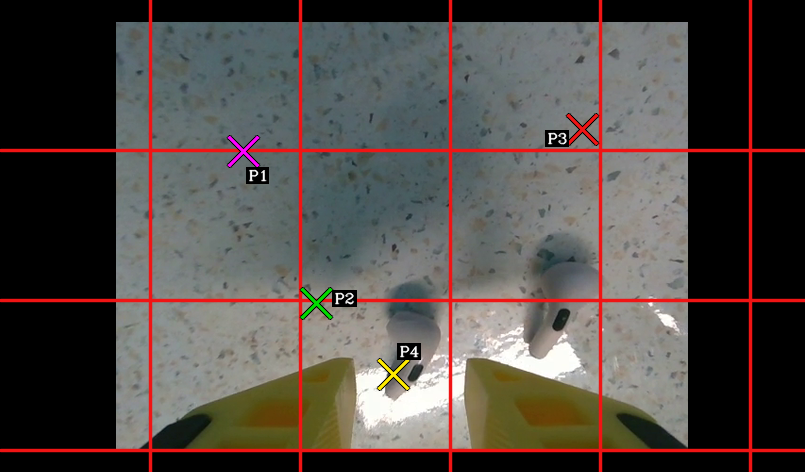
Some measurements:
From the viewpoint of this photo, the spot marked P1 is 10.7 centimeters away.
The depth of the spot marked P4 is 12.3 centimeters.
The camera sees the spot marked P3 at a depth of 9.9 centimeters.
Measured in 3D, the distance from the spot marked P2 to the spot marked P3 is 9.3 centimeters.
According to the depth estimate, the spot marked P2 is 11.9 centimeters from the camera.
